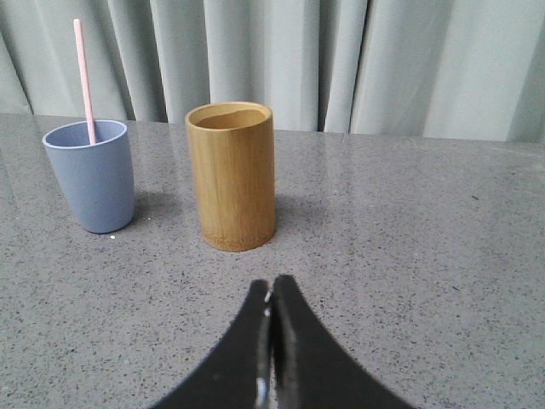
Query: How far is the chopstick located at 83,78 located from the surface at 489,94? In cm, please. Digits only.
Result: 55.0
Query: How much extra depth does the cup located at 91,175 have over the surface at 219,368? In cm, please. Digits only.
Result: 33.1
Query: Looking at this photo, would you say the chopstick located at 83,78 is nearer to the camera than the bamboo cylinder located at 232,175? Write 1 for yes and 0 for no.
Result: 0
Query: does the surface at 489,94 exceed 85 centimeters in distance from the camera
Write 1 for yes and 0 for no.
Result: 0
